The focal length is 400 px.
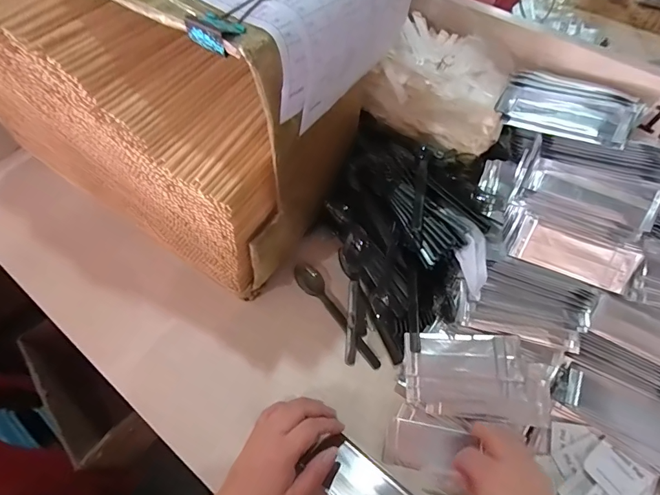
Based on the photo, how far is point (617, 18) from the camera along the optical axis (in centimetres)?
77.9

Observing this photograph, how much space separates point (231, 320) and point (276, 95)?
30.9 cm

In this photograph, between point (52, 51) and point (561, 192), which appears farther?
point (561, 192)

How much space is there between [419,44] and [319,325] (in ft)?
1.266

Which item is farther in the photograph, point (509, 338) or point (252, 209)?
point (509, 338)

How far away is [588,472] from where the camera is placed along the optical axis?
42.6 cm

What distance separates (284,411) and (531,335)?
278 mm

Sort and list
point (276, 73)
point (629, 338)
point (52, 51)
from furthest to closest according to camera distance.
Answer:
point (629, 338) → point (52, 51) → point (276, 73)

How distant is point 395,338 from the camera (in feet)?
1.615

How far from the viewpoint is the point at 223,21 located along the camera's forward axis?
0.313m

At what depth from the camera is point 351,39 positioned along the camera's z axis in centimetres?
37.6

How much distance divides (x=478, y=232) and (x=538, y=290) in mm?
88

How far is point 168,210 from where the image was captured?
17.36 inches

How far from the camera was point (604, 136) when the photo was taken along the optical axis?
416 millimetres

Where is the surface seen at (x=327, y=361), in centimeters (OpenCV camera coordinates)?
(-0.4, 14.1, 50.3)

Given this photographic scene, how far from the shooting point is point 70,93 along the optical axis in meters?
0.382

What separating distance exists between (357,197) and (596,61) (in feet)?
1.028

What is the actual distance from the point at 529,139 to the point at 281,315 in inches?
14.88

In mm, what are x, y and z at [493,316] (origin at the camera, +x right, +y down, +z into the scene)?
(176, 75, 442)

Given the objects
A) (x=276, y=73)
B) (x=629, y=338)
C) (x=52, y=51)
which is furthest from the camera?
(x=629, y=338)

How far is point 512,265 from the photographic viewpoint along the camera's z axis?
45.9cm

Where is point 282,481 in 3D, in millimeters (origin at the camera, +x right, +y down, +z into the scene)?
(-46, 225, 391)

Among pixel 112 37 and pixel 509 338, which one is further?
pixel 509 338
